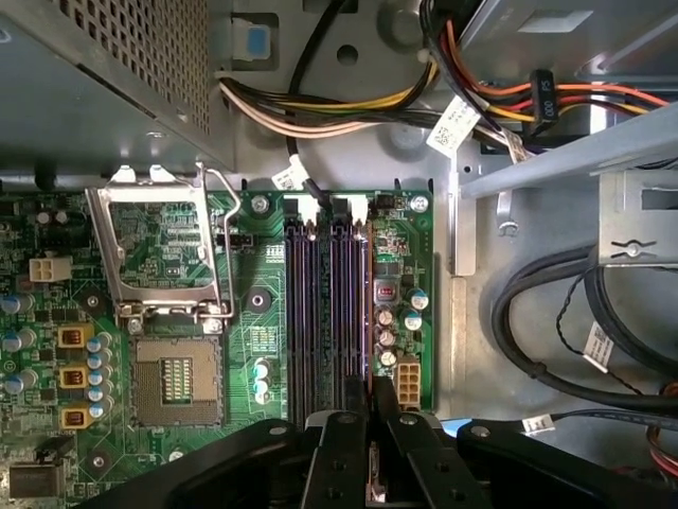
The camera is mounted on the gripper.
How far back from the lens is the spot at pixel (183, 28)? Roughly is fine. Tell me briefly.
5 in.
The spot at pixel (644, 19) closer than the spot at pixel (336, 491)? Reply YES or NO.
NO
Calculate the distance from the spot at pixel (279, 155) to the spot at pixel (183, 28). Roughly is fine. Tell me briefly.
About 3 in.
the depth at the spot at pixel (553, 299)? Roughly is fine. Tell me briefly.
About 8 in from the camera.
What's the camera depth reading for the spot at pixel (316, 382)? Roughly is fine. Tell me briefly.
Depth: 7 in.
